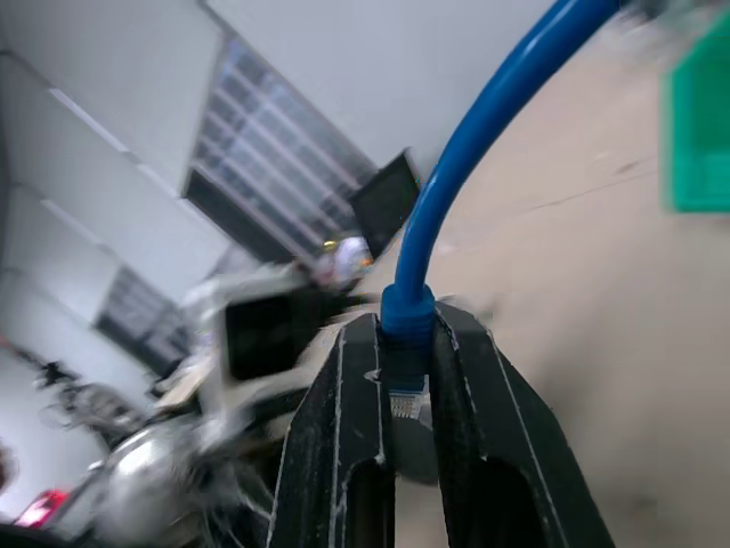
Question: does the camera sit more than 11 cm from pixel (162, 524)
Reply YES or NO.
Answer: YES

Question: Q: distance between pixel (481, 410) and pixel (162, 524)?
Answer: 25 cm

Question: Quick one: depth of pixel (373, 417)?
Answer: 6 cm

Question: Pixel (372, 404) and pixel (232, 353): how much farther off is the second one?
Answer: 14 cm

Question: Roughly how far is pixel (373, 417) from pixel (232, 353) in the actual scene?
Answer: 15 cm

